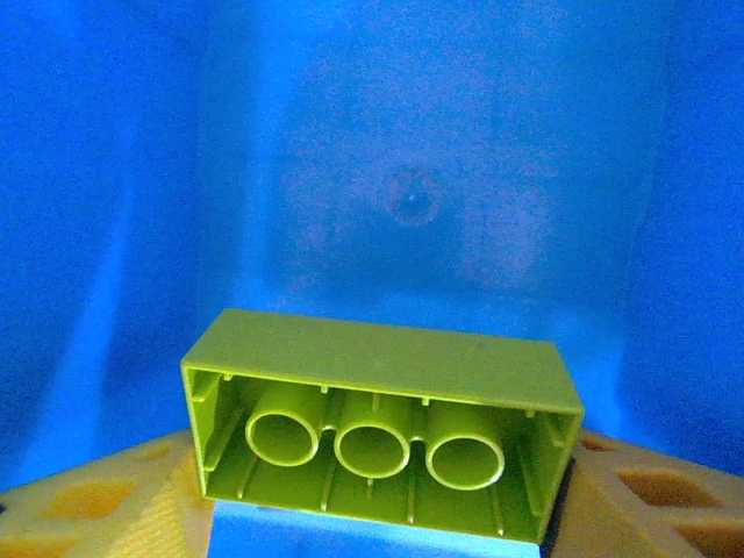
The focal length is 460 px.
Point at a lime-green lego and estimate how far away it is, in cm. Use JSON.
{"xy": [433, 429], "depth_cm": 8.0}
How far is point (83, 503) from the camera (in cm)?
7.1
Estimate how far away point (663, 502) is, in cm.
7.1
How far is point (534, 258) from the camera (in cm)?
12.7
